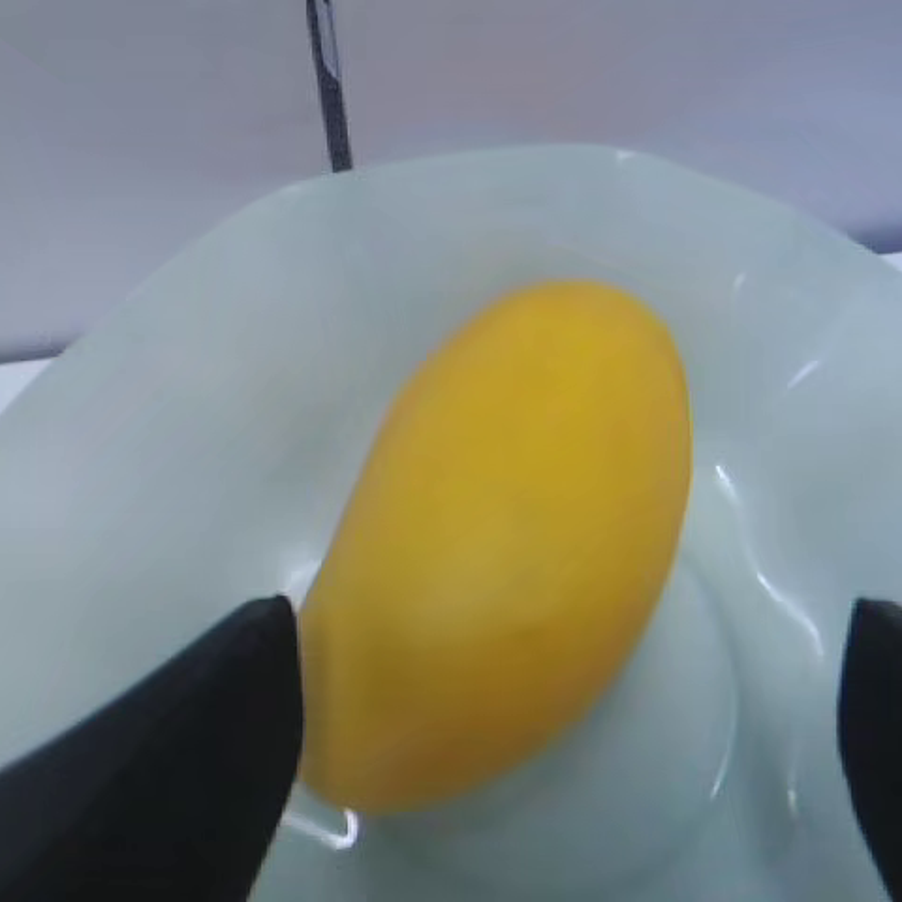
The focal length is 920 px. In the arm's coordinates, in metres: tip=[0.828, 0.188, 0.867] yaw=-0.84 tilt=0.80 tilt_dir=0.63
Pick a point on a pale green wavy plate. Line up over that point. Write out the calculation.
Pale green wavy plate: pixel (886, 431)
Spot straight below the gripper: (518, 750)
Error right in the picture: about 0.074 m
Error up in the picture: about 0.063 m
Picture right, in the arm's axes = (cos(yaw), sin(yaw)) = (cos(-0.84), sin(-0.84)) = (0.667, -0.745)
Picture up, in the arm's axes = (-sin(yaw), cos(yaw)) = (0.745, 0.667)
Move = error right * picture right + error up * picture up = 0.074 * (0.667, -0.745) + 0.063 * (0.745, 0.667) = (0.096, -0.013) m
New position = tip + move = (0.828, 0.188) + (0.096, -0.013) = (0.924, 0.175) m
Length of the move = sqrt(0.096^2 + (-0.013)^2) = 0.097 m
Already lined up (within 0.02 m)? 0.097 >= 0.02, so no
